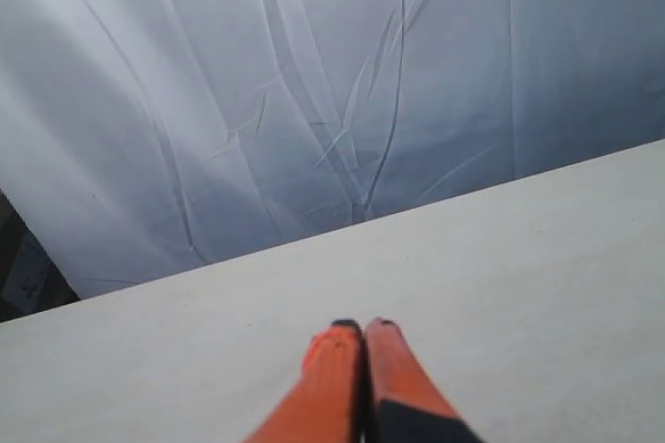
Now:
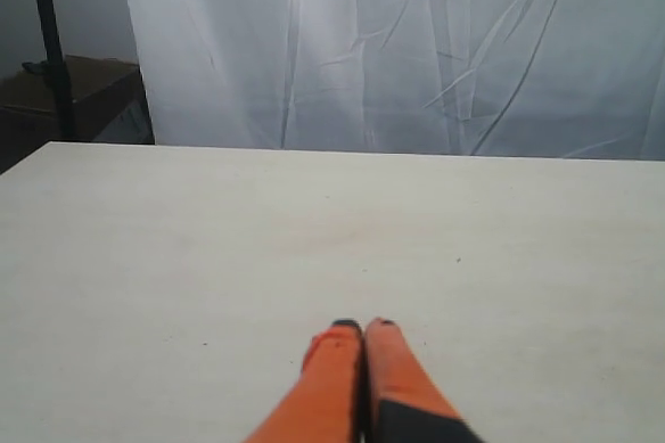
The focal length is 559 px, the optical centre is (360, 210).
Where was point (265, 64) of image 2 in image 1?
[148, 180]
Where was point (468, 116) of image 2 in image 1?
[356, 166]
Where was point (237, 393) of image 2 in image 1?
out of view
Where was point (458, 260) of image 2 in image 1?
hidden
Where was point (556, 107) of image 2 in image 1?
[431, 137]
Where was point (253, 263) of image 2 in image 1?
[204, 440]
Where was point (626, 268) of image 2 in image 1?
[517, 334]
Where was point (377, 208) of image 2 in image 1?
[299, 326]
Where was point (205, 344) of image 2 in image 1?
out of view
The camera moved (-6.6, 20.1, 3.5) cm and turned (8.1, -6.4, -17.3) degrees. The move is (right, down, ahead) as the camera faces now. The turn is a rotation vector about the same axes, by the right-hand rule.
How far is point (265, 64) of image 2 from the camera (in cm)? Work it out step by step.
In image 1: (148, 180)
Lens distortion: small
Corrected for the turn = (148, 180) rotated by (-8.1, 6.4, 17.3) degrees = (223, 207)
Parallax in y = 207 - 64 = 143 px
Pixels from centre = 207 - 210 = -3 px
Depth = (focal length * move down - pixels from centre * move ahead) / parallax = (559 * 20.1 - (-3) * 3.5) / 143 = (11235.9 - (-10.5)) / 143 = 11246.4 / 143 = 78.6 cm
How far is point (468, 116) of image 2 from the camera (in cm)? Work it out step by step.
In image 1: (356, 166)
Lens distortion: small
Corrected for the turn = (356, 166) rotated by (-8.1, 6.4, 17.3) degrees = (419, 254)
Parallax in y = 254 - 116 = 138 px
Pixels from centre = 254 - 210 = 44 px
Depth = (focal length * move down - pixels from centre * move ahead) / parallax = (559 * 20.1 - 44 * 3.5) / 138 = (11235.9 - 154) / 138 = 11081.9 / 138 = 80.3 cm
